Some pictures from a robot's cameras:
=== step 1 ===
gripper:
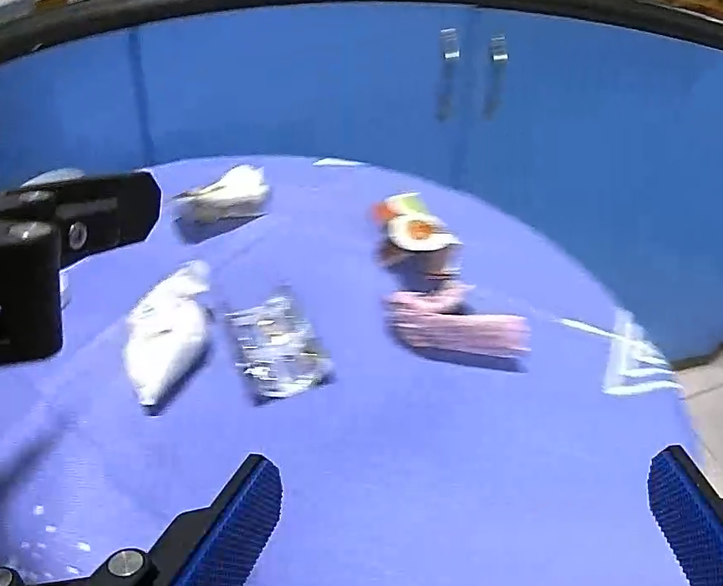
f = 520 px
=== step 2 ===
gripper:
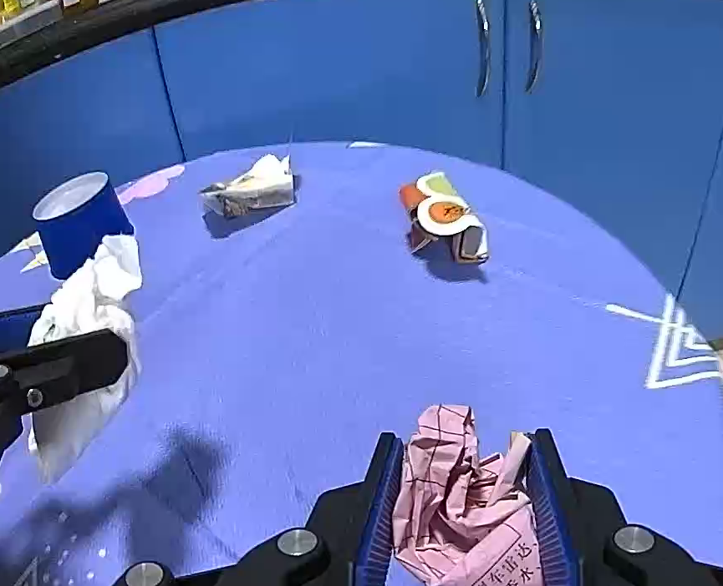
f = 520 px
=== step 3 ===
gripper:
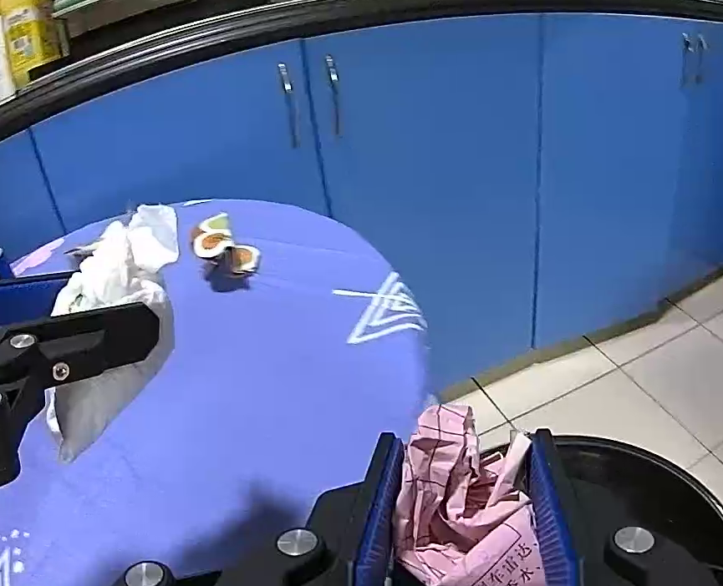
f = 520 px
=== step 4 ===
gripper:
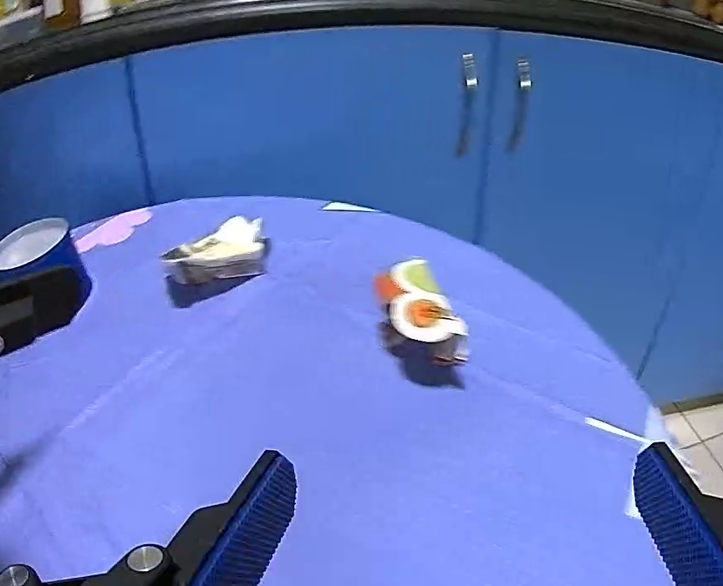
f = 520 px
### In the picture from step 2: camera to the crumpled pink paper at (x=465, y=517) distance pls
9.9 cm

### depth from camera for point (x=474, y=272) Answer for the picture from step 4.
35.6 cm

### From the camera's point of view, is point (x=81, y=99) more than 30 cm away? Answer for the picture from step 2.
Yep

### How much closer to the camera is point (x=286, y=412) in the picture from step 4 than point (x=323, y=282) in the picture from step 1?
6.5 cm

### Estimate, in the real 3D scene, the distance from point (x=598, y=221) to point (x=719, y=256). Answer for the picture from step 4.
28.3 cm

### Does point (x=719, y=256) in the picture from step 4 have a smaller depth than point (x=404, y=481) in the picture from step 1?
Nope

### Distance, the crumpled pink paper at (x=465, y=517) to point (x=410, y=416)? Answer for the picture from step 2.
12.5 cm

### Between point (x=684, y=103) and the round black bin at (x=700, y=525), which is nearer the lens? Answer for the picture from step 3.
The round black bin at (x=700, y=525)

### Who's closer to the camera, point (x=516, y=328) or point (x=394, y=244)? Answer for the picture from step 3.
Point (x=394, y=244)

